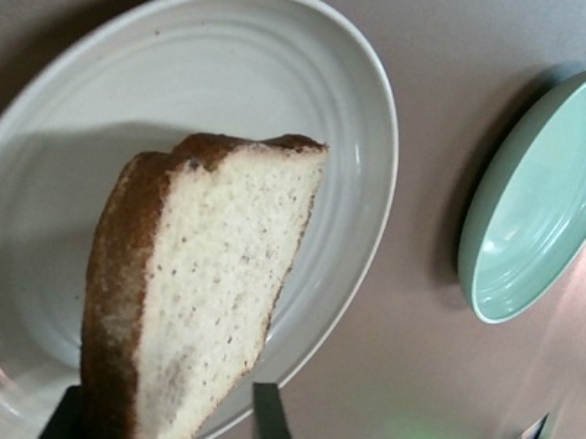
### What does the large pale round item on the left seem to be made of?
Glazed ceramic

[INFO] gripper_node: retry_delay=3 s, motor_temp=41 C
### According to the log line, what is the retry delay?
3 s

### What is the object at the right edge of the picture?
It is a shallow, light green dish.

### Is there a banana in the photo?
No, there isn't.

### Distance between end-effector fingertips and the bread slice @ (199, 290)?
4.3 centimetres

